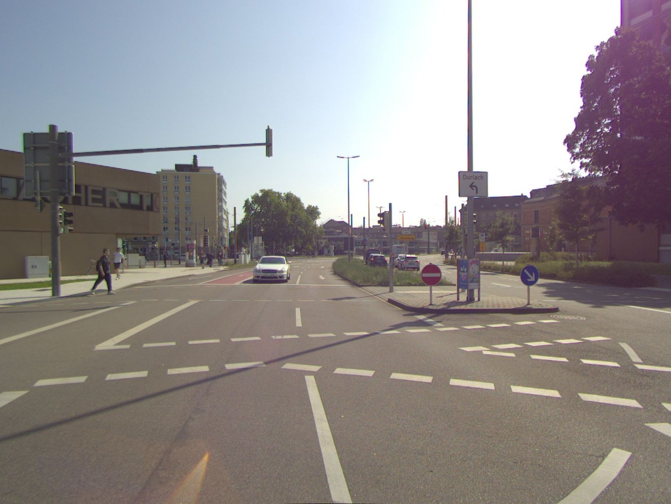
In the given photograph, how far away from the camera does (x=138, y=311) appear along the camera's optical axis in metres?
9.91

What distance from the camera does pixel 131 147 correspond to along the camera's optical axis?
51.6 feet

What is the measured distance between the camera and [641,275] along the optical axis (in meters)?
21.4

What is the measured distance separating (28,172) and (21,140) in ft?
4.06

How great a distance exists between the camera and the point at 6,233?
81.6 feet

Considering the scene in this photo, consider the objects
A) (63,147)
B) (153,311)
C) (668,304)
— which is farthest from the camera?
(63,147)

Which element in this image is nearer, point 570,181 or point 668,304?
point 668,304

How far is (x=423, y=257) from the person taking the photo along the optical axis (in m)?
12.1

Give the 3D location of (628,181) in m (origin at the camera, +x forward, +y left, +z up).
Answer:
(24.78, -17.50, 4.05)

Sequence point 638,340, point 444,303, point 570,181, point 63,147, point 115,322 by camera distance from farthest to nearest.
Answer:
point 570,181, point 63,147, point 444,303, point 115,322, point 638,340

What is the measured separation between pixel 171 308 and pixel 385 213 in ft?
31.0

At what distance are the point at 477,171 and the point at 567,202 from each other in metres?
17.2

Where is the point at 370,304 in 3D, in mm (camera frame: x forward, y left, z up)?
(11836, -987, -1450)

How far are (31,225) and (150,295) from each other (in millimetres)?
18341

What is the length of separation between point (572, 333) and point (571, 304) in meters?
4.80

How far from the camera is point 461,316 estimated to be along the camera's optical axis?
978 cm

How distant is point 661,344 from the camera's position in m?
6.92

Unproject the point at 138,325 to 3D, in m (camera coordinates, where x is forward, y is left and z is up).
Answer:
(8.21, 3.94, -1.41)

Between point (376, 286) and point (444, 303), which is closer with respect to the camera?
point (444, 303)

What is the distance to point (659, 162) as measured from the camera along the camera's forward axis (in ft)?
76.3

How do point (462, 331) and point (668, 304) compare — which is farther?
point (668, 304)

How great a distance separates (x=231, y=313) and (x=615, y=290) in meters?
15.9

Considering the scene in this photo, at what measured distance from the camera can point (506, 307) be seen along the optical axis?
1132 centimetres
